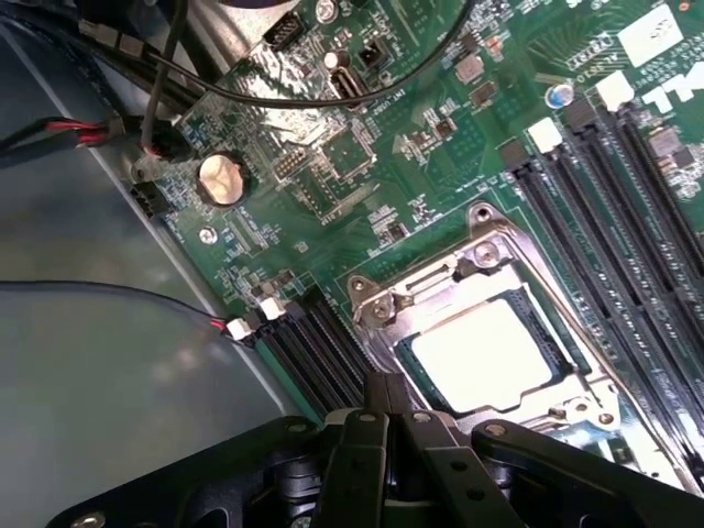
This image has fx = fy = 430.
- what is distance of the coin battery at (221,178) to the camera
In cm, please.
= 17.6
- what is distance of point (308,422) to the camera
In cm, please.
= 10.5
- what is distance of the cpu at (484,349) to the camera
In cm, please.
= 16.6
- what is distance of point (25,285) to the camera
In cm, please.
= 13.7
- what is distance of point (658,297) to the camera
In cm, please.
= 14.6
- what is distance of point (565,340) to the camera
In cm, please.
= 16.0
